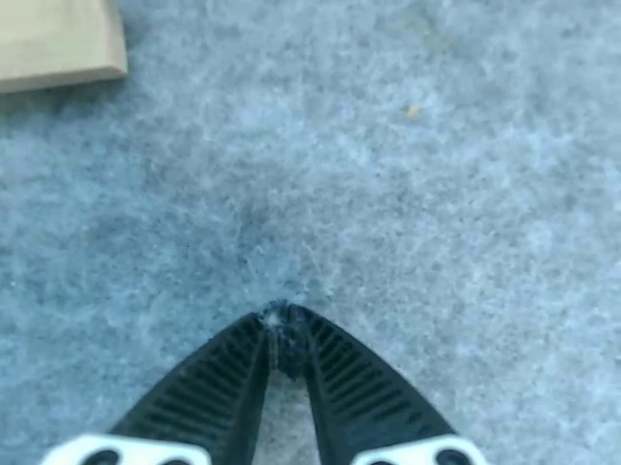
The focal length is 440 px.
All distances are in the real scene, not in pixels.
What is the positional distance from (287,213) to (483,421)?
7.9 cm

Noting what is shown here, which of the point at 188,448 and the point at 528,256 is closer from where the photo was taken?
the point at 188,448

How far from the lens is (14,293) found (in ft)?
0.388

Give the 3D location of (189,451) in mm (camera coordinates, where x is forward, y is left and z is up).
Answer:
(76, 23, -38)

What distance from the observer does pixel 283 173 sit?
0.115 metres

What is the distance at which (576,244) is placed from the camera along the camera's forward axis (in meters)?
0.115

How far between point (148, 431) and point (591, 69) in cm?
13.2

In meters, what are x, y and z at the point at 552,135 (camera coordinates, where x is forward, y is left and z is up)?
(0.114, -0.060, 0.025)

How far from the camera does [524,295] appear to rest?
0.117 meters

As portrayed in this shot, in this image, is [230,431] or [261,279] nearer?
[230,431]

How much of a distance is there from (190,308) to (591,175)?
112 mm

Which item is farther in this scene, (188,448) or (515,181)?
(515,181)

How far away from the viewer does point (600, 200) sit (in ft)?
0.376

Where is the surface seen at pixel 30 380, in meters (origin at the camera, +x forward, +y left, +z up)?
(0.121, 0.081, -0.041)

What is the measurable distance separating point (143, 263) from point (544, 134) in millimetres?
112

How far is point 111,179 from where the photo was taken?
11.7 centimetres

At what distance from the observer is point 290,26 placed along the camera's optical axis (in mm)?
111

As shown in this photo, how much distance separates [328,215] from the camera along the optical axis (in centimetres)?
11.6

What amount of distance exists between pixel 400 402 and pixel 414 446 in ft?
0.038

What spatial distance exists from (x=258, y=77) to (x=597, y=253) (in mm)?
100

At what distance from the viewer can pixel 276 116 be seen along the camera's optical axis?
113mm
